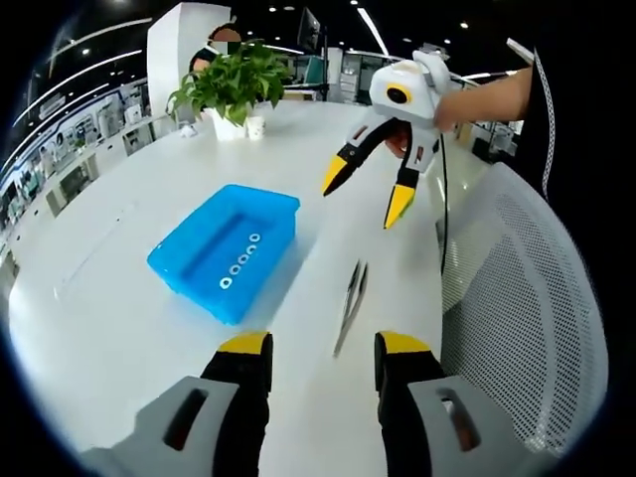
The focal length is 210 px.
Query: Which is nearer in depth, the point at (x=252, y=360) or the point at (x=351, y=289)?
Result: the point at (x=252, y=360)
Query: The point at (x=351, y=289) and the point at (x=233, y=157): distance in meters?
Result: 0.455 m
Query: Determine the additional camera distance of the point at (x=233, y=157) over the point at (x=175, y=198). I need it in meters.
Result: 0.140 m
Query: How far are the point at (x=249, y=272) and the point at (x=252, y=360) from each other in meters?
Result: 0.118 m
